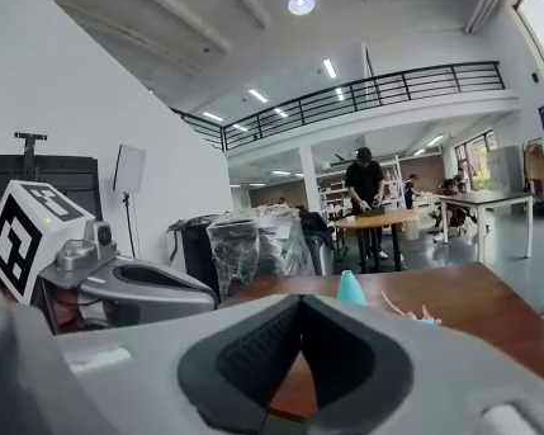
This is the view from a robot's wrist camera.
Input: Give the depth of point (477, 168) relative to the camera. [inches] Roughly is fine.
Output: 142 in
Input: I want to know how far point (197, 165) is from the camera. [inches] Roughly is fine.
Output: 100 in
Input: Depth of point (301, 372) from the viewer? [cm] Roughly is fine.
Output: 35 cm
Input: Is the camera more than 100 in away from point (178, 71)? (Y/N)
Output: Y
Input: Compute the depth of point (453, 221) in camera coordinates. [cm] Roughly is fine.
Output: 234 cm
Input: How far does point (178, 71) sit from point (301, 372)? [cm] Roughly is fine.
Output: 725 cm
